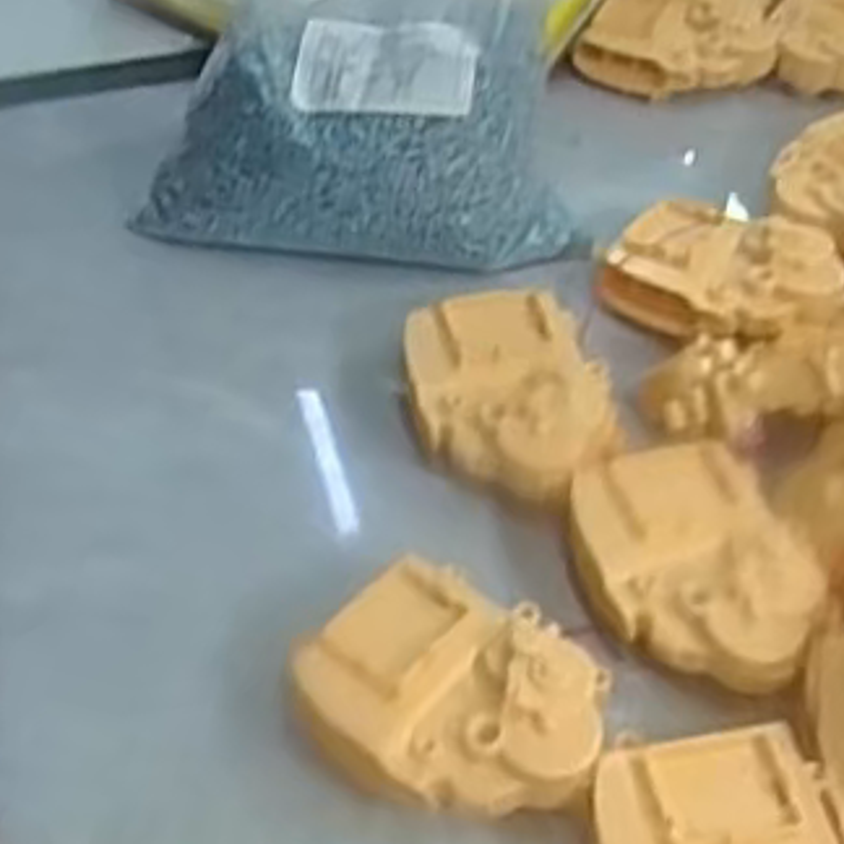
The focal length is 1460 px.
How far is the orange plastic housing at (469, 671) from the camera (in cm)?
46.1
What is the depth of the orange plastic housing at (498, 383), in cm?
56.6
